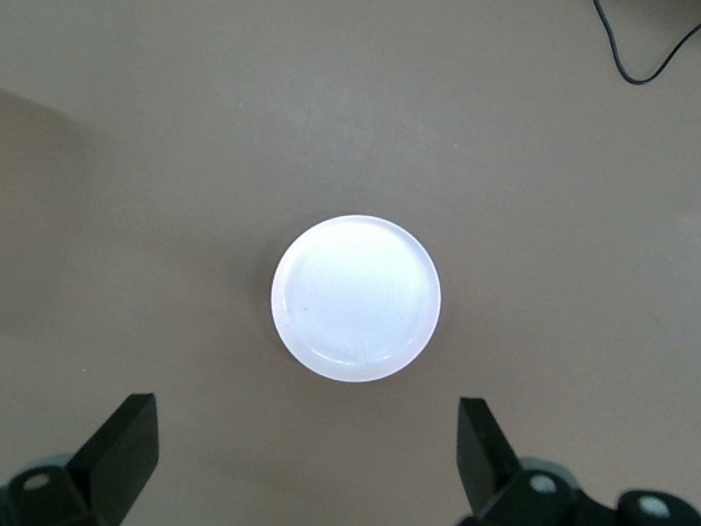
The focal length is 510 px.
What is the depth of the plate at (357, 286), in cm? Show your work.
Physical size: about 18.5 cm
Edge pixels: (272, 298), (440, 298)
Size in the image = 440 - 272 = 168 px
Distance from the camera = focal length * physical size / size in the image = 510 * 18.5 / 168 = 56.2 cm
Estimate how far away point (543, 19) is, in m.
0.560
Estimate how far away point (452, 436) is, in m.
0.589
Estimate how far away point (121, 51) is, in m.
0.557
